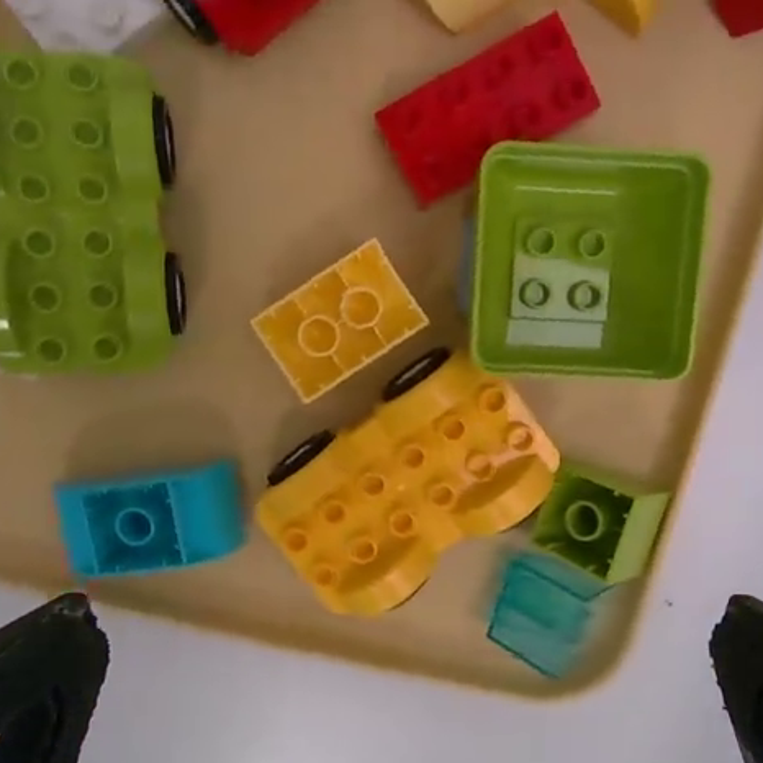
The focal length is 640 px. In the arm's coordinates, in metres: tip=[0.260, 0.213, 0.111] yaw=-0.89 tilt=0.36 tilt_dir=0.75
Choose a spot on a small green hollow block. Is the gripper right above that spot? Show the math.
Small green hollow block: at (596, 521)
Going straight down, the gripper lands at: (414, 467)
Gap right in the picture: about 0.066 m
Gap up in the picture: about -0.022 m
Picture right, in the arm's axes = (cos(yaw), sin(yaw)) = (cos(-0.89), sin(-0.89)) = (0.629, -0.777)
Picture up, in the arm's axes = (-sin(yaw), cos(yaw)) = (0.777, 0.629)
Move = gap right * picture right + gap up * picture up = 0.066 * (0.629, -0.777) + (-0.022) * (0.777, 0.629) = (0.024, -0.065) m
Target = tip + move = (0.260, 0.213) + (0.024, -0.065) = (0.284, 0.148) m
Length of the move = sqrt(0.024^2 + (-0.065)^2) = 0.069 m
Lined up (within 0.02 m)? 0.069 >= 0.02, so no
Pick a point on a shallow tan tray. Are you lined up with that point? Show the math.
Shallow tan tray: at (275, 182)
Going straight down, the gripper lands at: (414, 467)
Gap right in the picture: about -0.048 m
Gap up in the picture: about 0.097 m
Picture right, in the arm's axes = (cos(yaw), sin(yaw)) = (cos(-0.89), sin(-0.89)) = (0.629, -0.777)
Picture up, in the arm's axes = (-sin(yaw), cos(yaw)) = (0.777, 0.629)
Move = gap right * picture right + gap up * picture up = -0.048 * (0.629, -0.777) + 0.097 * (0.777, 0.629) = (0.045, 0.098) m
Target = tip + move = (0.260, 0.213) + (0.045, 0.098) = (0.305, 0.311) m
Length of the move = sqrt(0.045^2 + 0.098^2) = 0.108 m
Lined up (within 0.02 m)? 0.108 >= 0.02, so no
